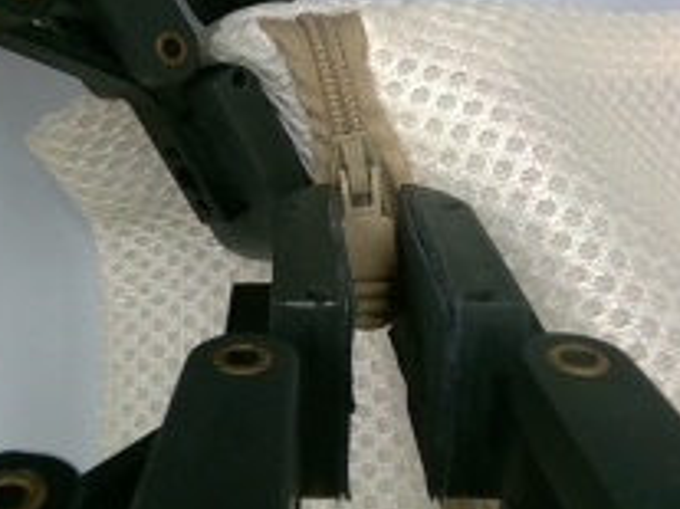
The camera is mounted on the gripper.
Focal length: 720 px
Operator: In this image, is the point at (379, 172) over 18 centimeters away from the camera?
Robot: No.
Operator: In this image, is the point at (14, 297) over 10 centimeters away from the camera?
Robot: Yes.
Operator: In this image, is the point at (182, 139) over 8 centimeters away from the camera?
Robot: Yes.
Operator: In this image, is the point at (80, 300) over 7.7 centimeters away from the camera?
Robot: Yes.
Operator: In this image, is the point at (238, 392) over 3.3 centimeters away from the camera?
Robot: Yes.
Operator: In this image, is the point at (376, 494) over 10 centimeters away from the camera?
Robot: Yes.
